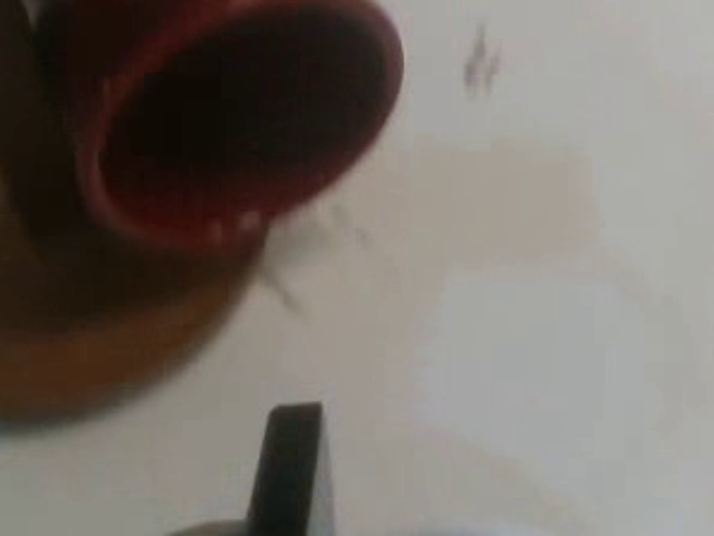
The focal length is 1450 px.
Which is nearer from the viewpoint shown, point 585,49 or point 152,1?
point 152,1

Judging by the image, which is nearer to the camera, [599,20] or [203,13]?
[203,13]

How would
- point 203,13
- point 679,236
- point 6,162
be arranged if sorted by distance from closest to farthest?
point 203,13
point 6,162
point 679,236

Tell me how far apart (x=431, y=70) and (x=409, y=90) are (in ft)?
0.04

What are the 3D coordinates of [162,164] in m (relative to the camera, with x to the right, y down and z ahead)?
(-0.060, -0.032, 0.450)

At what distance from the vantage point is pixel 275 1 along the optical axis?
37.8 centimetres

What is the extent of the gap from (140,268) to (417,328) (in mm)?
91

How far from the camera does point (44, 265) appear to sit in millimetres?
466

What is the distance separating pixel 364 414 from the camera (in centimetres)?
46.2

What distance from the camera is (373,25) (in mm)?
404

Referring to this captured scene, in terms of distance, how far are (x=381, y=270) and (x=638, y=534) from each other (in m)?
0.12

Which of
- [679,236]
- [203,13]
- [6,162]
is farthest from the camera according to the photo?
[679,236]

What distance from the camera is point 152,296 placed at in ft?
1.52

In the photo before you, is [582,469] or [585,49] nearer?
[582,469]

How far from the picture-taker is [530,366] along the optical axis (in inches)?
18.43

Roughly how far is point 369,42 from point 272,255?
99 mm

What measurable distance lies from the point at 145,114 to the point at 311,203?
0.06 m

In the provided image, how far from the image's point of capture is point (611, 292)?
0.48m

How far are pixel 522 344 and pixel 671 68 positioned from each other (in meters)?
0.12

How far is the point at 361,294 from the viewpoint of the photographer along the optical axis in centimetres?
48.0

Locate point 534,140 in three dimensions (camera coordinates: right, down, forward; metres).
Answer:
(0.062, -0.045, 0.505)

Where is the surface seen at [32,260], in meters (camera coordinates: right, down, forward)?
(-0.103, -0.002, 0.466)

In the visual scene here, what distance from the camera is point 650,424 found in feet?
1.51
